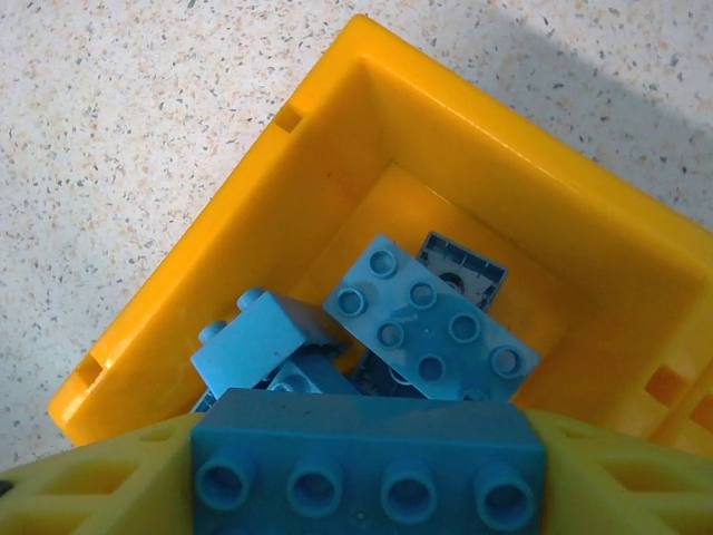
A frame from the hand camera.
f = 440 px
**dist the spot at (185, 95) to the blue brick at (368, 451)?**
~20.8 centimeters

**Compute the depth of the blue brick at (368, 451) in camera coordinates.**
~7.1 centimeters

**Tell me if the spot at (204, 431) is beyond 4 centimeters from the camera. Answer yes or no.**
yes

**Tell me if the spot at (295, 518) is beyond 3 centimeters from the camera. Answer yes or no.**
yes

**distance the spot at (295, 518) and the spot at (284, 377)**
~6.0 centimeters

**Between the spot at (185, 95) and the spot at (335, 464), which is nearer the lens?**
the spot at (335, 464)

